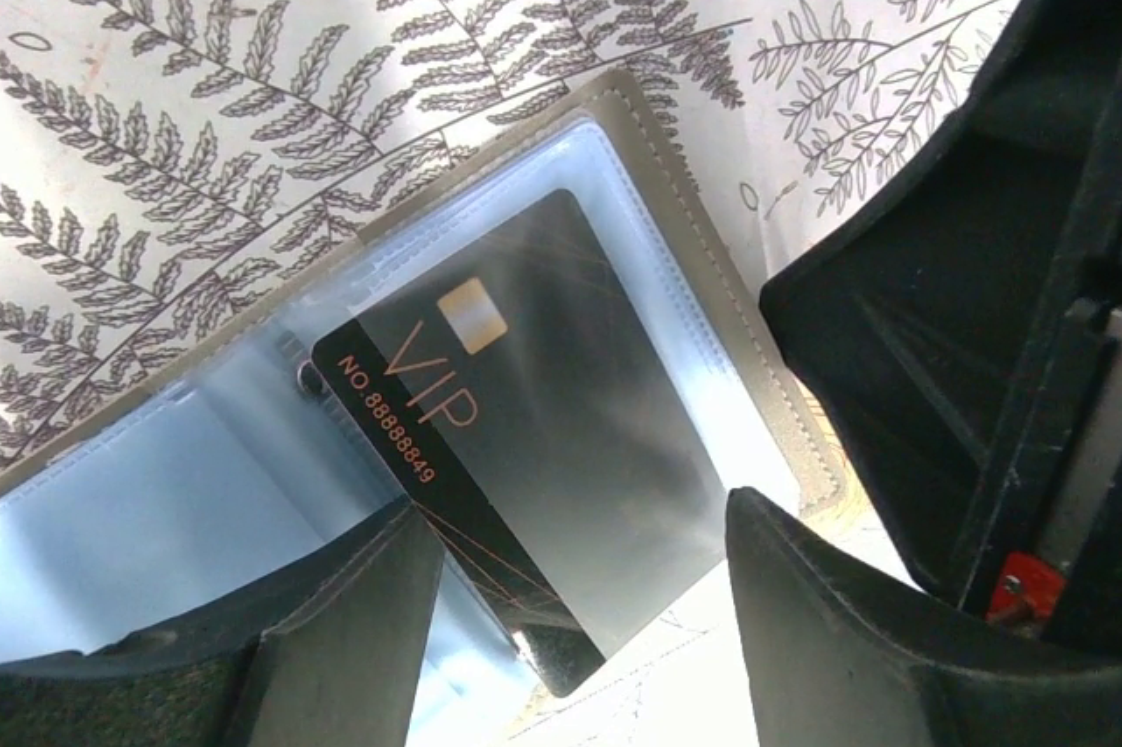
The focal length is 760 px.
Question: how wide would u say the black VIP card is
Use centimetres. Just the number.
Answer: 5.3

